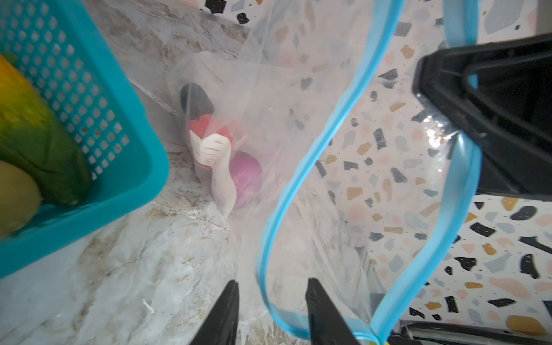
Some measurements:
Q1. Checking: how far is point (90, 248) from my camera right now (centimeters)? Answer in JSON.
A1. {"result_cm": 19}

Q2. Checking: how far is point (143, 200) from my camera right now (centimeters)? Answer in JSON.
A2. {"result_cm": 14}

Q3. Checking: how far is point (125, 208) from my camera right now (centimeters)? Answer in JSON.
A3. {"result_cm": 13}

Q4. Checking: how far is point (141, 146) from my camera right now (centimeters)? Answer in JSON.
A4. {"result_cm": 15}

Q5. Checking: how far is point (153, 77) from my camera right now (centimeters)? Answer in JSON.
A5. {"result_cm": 29}

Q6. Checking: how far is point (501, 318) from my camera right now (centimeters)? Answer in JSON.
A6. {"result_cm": 52}

